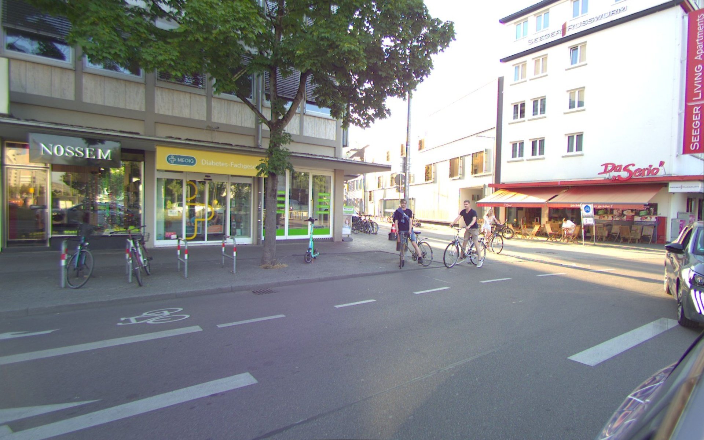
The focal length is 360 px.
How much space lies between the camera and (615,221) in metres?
21.8

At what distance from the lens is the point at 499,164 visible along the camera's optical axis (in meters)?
28.5

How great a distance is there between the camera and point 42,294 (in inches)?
237

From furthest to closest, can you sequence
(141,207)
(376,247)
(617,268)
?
(376,247), (141,207), (617,268)

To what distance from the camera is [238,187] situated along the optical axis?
14.6 meters

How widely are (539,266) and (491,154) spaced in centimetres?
2107

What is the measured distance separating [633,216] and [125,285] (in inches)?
993

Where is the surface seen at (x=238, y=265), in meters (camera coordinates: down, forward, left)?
(1.20, 9.16, 2.73)

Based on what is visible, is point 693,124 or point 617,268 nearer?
point 617,268

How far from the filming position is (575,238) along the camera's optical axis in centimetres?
2015

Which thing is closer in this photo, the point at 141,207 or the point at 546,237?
the point at 141,207

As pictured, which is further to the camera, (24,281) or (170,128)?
(170,128)

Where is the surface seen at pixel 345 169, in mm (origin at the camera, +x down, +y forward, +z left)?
(-1996, 16457, 65)

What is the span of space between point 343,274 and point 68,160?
24.2 feet

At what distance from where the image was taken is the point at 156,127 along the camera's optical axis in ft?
38.4

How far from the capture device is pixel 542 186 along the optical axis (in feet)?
83.4

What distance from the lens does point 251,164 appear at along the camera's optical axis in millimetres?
11786

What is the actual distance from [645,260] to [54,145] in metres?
17.3

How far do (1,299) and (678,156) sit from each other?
27735 millimetres

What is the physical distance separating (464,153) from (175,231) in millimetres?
26379

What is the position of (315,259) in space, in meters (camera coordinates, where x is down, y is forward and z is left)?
(1.23, 10.69, 0.95)

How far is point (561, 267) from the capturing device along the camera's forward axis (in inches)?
397

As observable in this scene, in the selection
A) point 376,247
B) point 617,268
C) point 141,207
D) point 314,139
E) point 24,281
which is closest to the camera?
point 24,281
